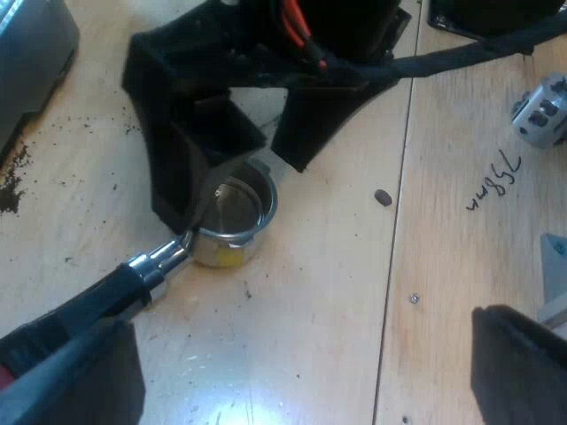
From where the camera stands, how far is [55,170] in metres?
0.329

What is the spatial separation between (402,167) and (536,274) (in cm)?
11.2

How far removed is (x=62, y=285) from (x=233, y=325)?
9.5 cm

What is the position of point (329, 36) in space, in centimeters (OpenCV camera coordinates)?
(1.4, -7.2, 20.4)

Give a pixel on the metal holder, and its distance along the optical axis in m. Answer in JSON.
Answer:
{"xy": [232, 217], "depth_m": 0.318}

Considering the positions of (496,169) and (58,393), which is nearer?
(58,393)

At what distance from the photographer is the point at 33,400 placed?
8.3 centimetres

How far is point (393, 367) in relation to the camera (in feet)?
1.000

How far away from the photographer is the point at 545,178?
394 millimetres

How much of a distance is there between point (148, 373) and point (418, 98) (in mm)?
277

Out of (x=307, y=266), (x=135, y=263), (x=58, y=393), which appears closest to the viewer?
(x=58, y=393)

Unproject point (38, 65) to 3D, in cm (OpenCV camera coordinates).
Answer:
(-15.0, -9.6, 32.2)

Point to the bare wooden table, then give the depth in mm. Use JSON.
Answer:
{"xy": [301, 354], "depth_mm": 299}

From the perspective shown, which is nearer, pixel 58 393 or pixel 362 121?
pixel 58 393

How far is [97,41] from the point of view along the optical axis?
385mm

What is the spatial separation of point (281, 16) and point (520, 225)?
0.836ft

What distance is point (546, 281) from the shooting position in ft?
1.144

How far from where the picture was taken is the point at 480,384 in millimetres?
118

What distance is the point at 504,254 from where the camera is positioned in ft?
1.164
